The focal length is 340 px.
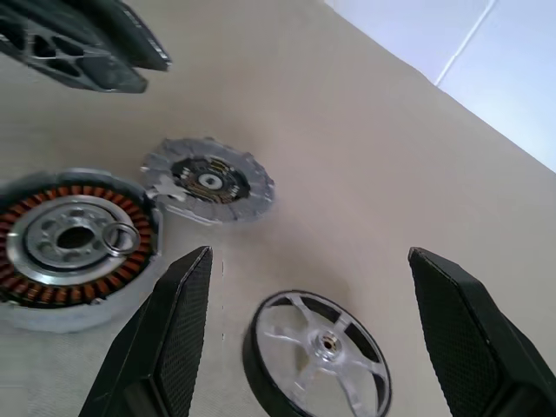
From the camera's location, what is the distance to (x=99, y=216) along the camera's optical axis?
19.3 cm

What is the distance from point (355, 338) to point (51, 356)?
0.514 ft

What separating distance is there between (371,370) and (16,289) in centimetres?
17.7

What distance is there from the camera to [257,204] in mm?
234

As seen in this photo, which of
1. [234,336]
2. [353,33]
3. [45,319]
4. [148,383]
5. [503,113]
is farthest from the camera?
[353,33]

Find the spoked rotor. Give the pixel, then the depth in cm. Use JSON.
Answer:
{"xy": [316, 347], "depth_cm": 18.5}

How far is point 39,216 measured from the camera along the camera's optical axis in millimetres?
183

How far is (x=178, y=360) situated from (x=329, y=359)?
0.128 m

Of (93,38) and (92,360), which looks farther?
(92,360)

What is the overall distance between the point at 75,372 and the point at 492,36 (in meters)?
0.631

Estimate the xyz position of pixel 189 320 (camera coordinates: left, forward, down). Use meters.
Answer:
(0.020, 0.081, 0.026)

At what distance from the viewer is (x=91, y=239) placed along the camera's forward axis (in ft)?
0.600

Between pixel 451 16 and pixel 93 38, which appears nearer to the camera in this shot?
pixel 93 38

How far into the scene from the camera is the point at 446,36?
0.549m

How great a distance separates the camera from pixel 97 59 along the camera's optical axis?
12.5 centimetres

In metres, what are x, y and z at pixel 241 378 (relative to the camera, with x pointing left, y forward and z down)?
(0.018, 0.176, 0.088)

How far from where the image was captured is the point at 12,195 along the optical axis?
18.3cm

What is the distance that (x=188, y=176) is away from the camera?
0.238 meters
